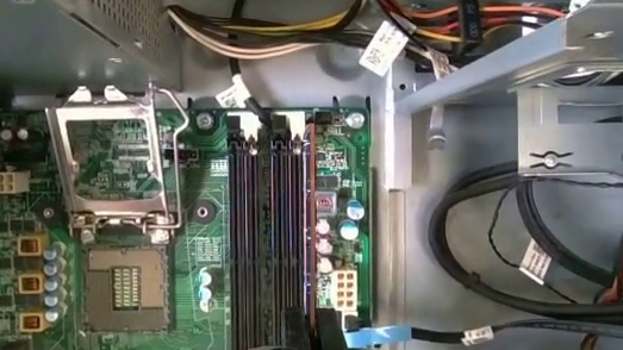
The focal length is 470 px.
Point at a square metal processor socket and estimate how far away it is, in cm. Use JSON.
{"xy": [123, 291], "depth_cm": 22.7}
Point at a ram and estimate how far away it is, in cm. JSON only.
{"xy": [307, 231], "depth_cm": 21.9}
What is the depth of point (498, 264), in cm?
24.2
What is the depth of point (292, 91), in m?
0.23
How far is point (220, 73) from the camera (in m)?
0.23
